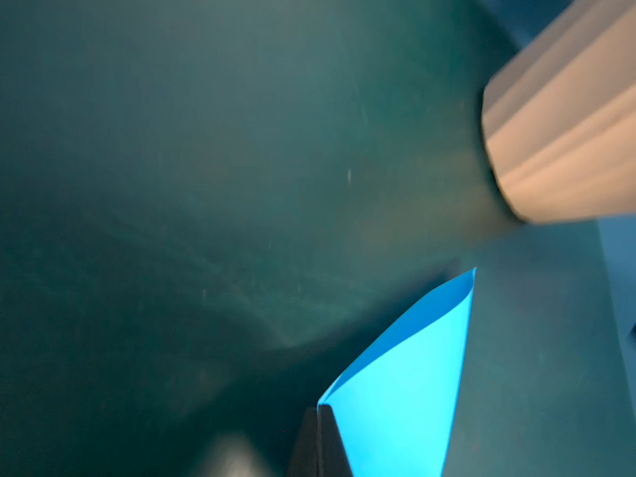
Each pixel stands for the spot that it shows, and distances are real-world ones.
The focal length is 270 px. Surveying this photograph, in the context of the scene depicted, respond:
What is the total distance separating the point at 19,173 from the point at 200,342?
7.5 cm

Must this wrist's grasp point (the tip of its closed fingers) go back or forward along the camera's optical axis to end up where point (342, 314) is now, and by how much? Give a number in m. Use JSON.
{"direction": "forward", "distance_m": 0.043}

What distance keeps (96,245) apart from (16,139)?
3.7 cm

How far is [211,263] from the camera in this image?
0.352ft

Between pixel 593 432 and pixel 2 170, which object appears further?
pixel 593 432

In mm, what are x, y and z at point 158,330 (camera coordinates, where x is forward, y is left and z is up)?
(94, 57, -31)

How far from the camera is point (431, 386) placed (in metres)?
0.14

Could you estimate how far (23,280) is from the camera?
79 mm

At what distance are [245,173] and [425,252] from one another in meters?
0.12

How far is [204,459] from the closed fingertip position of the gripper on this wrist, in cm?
4.6

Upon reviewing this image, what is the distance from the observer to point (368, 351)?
0.13 m

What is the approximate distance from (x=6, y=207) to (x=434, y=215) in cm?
20.9

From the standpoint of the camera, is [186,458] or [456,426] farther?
[456,426]

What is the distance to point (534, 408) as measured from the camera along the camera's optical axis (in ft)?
0.73

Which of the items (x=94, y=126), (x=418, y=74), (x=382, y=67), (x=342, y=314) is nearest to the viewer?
(x=94, y=126)

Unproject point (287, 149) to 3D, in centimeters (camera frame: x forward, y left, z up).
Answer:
(13.6, 1.5, 4.1)

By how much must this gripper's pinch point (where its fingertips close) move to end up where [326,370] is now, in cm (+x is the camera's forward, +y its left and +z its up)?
(3.3, -0.4, -0.4)

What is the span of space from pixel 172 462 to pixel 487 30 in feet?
1.39

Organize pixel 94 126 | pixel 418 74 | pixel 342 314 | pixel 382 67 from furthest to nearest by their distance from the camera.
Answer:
pixel 418 74 > pixel 382 67 > pixel 342 314 > pixel 94 126

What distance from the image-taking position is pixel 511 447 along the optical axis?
194 mm

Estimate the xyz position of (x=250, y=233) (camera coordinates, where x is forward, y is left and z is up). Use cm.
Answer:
(11.8, 3.0, 0.1)

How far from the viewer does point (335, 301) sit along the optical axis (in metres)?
0.14

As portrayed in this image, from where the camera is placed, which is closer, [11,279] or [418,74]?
[11,279]

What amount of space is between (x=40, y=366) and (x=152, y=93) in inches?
3.74

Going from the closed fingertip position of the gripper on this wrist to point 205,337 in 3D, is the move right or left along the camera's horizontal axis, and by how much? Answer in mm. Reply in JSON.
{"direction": "left", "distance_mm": 43}

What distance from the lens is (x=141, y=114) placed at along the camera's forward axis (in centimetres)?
10.4

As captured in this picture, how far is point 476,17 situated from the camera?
0.29 m
